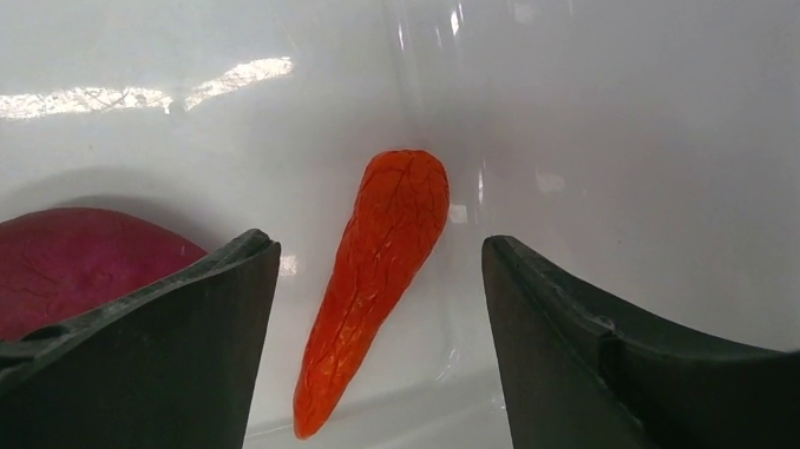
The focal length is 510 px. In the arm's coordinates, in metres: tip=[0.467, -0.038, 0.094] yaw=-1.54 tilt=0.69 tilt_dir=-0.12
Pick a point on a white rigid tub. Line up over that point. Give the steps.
White rigid tub: at (170, 55)
Going straight down, the gripper lands at: (363, 200)
Offset right in the image ≈ -0.075 m
Offset up in the image ≈ 0.055 m
Image right, in the arm's axes = (cos(yaw), sin(yaw)) = (cos(-1.54), sin(-1.54)) = (0.031, -1.000)
Image up, in the arm's axes = (-sin(yaw), cos(yaw)) = (1.000, 0.031)
Move = offset right × image right + offset up × image up = -0.075 × (0.031, -1.000) + 0.055 × (1.000, 0.031) = (0.053, 0.077) m
Goal = tip + move = (0.467, -0.038) + (0.053, 0.077) = (0.520, 0.039) m
Distance to move = √(0.053² + 0.077²) = 0.093 m
Lined up before the move (within 0.02 m)? 0.093 ≥ 0.02, so no
